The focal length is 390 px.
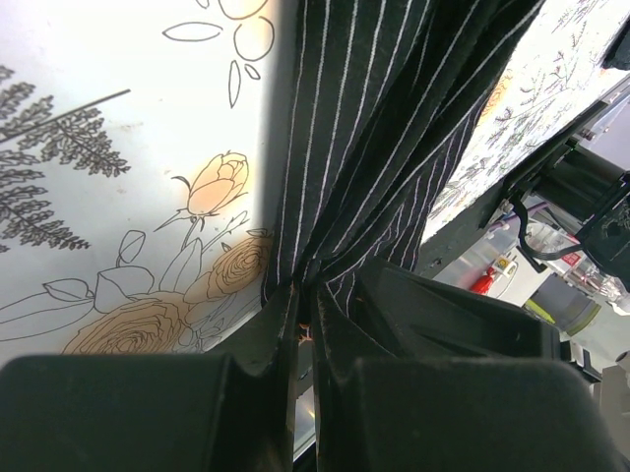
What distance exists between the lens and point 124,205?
0.081 metres

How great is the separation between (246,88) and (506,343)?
0.145m

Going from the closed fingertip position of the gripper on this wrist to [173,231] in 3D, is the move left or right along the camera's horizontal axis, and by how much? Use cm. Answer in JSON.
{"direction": "left", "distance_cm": 3.2}

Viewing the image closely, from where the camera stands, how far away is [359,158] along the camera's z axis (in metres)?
0.115

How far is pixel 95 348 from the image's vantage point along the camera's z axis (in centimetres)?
10.5

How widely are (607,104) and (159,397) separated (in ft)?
1.817

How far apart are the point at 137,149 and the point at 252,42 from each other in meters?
0.031

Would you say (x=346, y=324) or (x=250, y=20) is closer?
(x=250, y=20)

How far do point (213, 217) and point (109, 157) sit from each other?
0.035m

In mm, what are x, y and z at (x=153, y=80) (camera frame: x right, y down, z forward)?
(-27, -28, 67)

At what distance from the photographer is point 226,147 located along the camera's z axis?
0.090 meters

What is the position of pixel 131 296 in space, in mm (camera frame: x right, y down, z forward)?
(-46, 15, 101)

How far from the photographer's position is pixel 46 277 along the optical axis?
0.079 metres

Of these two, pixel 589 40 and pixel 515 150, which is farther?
pixel 515 150

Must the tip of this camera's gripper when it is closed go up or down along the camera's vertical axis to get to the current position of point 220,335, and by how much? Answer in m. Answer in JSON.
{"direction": "down", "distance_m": 0.020}

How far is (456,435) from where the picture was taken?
30 millimetres

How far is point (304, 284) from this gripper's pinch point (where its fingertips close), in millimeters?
14

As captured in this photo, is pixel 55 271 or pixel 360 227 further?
pixel 360 227

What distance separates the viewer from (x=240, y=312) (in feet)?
0.494

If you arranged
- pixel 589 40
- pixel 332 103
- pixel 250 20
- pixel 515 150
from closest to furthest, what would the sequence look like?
pixel 250 20 < pixel 332 103 < pixel 589 40 < pixel 515 150

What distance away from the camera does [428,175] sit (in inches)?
5.64

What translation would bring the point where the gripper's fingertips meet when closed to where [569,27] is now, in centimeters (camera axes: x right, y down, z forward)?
(13.5, -12.6, 4.5)

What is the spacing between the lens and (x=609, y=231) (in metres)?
0.353

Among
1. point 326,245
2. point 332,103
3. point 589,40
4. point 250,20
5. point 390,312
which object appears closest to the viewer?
point 250,20

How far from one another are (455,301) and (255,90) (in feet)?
0.401

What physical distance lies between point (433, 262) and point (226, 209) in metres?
0.279

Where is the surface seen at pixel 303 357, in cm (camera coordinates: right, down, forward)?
(-0.2, 7.5, 24.6)
